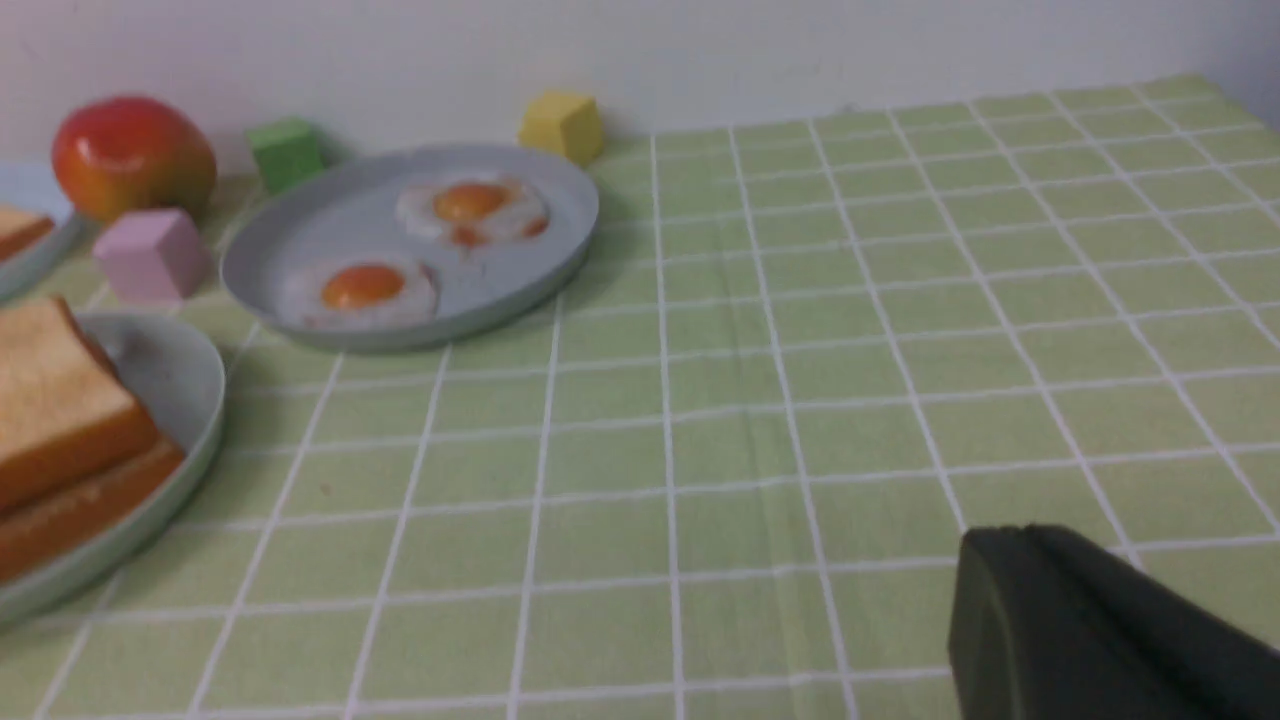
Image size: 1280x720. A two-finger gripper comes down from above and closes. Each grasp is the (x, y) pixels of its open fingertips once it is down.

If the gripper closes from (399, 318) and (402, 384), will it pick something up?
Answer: Yes

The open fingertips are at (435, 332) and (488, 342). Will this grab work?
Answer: No

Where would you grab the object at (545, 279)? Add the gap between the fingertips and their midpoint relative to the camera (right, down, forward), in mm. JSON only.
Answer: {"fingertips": [[503, 284], [531, 349]], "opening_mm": 56, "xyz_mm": [-64, -27, 408]}

